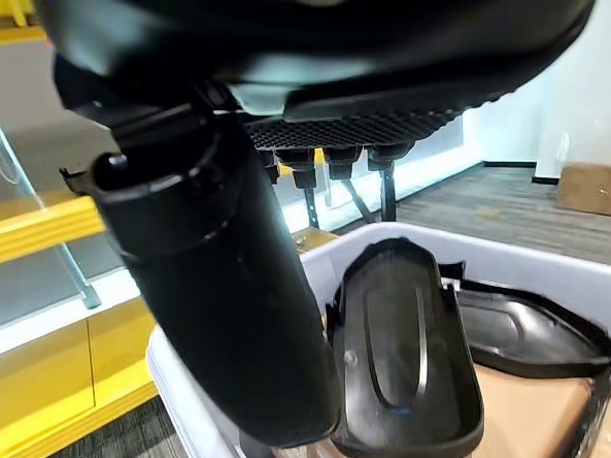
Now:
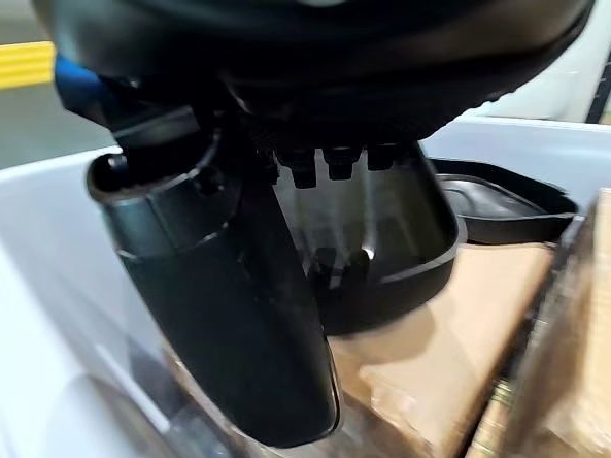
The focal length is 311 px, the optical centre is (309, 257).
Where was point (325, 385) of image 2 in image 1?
on the gripper
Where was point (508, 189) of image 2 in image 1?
[558, 315]
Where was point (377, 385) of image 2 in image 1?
out of view
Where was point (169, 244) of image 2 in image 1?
on the gripper
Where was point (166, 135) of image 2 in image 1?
on the gripper
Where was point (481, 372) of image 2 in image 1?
out of view
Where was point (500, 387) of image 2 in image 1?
out of view
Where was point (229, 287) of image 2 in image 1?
on the gripper
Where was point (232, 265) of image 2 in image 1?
on the gripper
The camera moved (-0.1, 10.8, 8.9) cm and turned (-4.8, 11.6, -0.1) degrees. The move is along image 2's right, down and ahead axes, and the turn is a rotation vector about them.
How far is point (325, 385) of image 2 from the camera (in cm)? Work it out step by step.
Match in image 1: it moves with the camera, so can't triangulate
Estimated depth ≈ 7.5 cm
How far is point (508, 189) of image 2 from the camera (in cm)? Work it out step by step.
Match in image 1: (558, 315)
Lens distortion: small
Corrected for the turn = (558, 315) rotated by (4.8, -11.6, 0.1) degrees = (466, 283)
Shift in y = 283 − 189 = 94 px
Pixels from centre = 283 − 257 = 26 px
Depth = (focal length × move down − pixels from centre × move ahead) ÷ shift = (311 × 10.8 − 26 × 8.9) ÷ 94 = (3358.8 − 231.4) ÷ 94 = 3127.4 ÷ 94 = 33.3 cm
